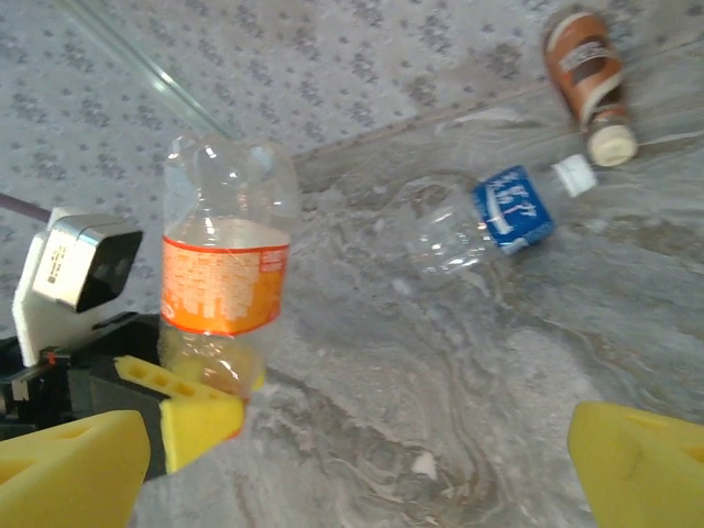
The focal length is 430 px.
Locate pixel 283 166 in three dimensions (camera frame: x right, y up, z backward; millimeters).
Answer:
(-34, 47, -205)

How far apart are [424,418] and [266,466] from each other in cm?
18.1

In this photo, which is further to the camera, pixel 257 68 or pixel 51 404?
pixel 257 68

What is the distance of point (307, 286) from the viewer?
557 mm

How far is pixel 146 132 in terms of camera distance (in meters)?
0.753

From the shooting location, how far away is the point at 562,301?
0.329 meters

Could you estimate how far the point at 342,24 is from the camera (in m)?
0.540

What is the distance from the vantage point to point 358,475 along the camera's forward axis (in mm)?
356

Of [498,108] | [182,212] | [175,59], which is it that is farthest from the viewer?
[175,59]

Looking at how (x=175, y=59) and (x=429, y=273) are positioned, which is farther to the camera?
(x=175, y=59)

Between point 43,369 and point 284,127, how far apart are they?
639 millimetres

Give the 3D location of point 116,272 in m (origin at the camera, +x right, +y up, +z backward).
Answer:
(-0.124, -0.004, -0.224)

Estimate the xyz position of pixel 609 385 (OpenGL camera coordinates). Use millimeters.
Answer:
(167, -79, -277)

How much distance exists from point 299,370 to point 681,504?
0.436m

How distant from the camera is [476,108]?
1.775ft

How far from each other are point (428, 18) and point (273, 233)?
1.350ft

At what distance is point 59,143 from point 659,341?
79.7 cm

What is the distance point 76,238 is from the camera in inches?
7.74

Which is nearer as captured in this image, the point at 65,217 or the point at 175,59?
the point at 65,217

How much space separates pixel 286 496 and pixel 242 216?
0.305 metres

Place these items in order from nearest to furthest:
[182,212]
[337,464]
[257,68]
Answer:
[182,212] → [337,464] → [257,68]

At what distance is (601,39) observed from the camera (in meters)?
0.388

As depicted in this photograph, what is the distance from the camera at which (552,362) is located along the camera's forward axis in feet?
1.011
